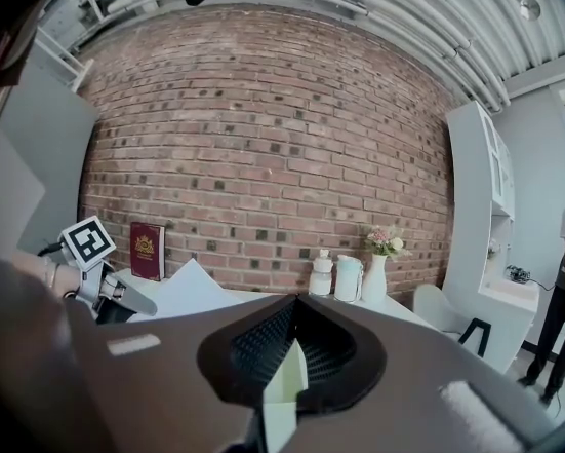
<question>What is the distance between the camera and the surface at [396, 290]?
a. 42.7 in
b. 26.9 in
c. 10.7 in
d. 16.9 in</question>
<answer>b. 26.9 in</answer>
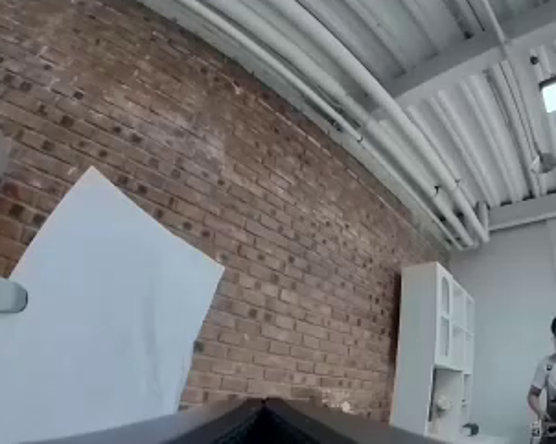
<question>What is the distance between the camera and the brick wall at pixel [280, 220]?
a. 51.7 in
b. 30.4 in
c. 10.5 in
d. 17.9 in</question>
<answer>a. 51.7 in</answer>
